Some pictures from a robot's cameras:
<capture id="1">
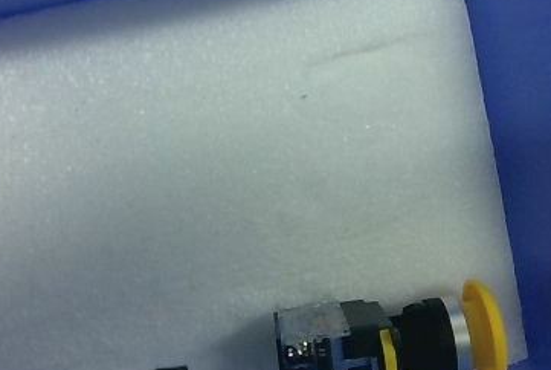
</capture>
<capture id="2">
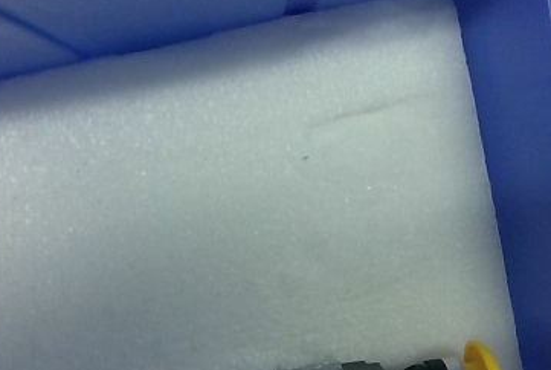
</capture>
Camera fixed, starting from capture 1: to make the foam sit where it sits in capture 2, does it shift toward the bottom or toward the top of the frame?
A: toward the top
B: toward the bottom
B
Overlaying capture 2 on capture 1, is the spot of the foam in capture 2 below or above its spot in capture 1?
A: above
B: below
B
